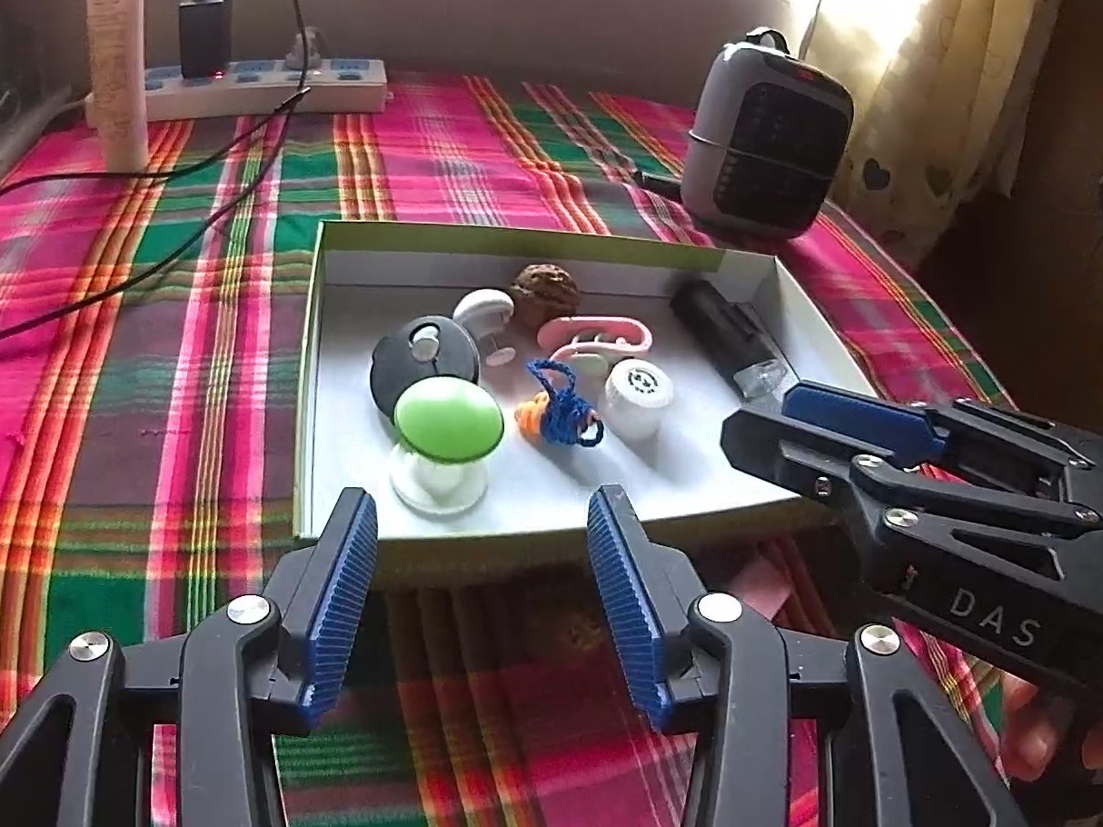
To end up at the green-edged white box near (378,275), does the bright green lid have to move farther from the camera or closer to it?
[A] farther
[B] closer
A
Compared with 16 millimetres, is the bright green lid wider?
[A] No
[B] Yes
B
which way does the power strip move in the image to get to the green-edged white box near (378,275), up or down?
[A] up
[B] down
B
